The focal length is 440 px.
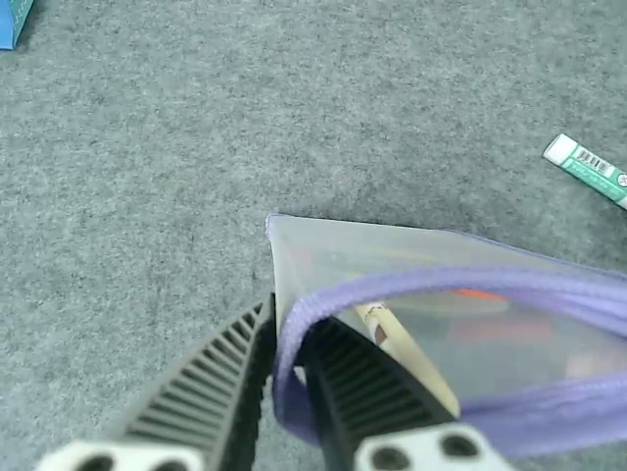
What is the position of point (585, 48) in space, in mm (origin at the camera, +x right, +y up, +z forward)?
(227, 155, 367)

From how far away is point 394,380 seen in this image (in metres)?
0.094

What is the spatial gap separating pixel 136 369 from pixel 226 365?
207mm

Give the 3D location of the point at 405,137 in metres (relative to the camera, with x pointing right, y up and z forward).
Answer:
(0.071, 0.074, 0.335)

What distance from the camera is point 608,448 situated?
0.271 meters

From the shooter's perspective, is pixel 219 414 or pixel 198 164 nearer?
pixel 219 414

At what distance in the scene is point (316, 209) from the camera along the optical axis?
0.315 meters

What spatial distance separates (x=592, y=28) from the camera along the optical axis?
374 mm

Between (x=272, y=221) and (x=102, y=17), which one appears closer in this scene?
(x=272, y=221)

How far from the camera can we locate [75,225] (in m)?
0.306

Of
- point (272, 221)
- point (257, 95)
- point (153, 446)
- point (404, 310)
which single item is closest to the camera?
point (153, 446)

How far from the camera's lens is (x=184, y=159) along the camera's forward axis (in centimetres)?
32.4

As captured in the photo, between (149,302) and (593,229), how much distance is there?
312 mm

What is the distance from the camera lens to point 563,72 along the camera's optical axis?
359 mm

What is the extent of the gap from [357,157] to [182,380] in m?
0.258

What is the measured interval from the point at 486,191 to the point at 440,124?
0.063 meters

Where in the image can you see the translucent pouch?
(392, 266)

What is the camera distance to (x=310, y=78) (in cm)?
34.9
